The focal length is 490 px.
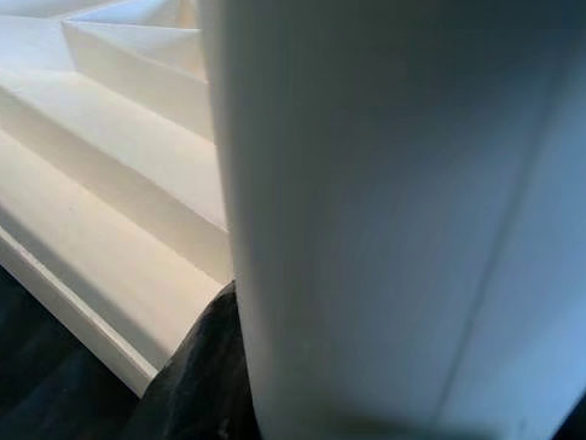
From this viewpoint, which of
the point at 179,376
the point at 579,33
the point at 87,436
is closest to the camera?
the point at 579,33

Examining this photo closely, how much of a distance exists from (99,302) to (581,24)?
145 millimetres

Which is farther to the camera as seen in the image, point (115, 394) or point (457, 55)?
point (115, 394)

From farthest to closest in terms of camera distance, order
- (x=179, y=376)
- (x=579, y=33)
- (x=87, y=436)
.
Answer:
(x=87, y=436)
(x=179, y=376)
(x=579, y=33)

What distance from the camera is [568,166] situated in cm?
4.7

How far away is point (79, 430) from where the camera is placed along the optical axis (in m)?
0.138

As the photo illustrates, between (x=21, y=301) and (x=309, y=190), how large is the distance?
0.482ft

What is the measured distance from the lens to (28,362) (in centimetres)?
15.1

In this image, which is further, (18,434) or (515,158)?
(18,434)

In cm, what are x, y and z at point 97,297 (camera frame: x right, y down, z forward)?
(-6.0, 2.4, 15.3)

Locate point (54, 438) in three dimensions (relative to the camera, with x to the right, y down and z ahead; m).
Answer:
(-0.065, 0.060, 0.136)

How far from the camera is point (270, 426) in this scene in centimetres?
6.1

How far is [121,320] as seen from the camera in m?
0.147

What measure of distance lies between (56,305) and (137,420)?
0.361 ft

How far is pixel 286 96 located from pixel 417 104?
14 millimetres

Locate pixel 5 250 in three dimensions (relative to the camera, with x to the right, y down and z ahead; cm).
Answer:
(-9.5, 1.0, 16.8)

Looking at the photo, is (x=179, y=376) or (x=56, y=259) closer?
(x=179, y=376)

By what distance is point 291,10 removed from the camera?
4.7 centimetres

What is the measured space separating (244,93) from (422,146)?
0.021 meters

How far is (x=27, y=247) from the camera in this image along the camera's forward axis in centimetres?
16.6

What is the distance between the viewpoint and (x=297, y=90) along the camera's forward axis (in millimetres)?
50

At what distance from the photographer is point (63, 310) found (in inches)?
6.11
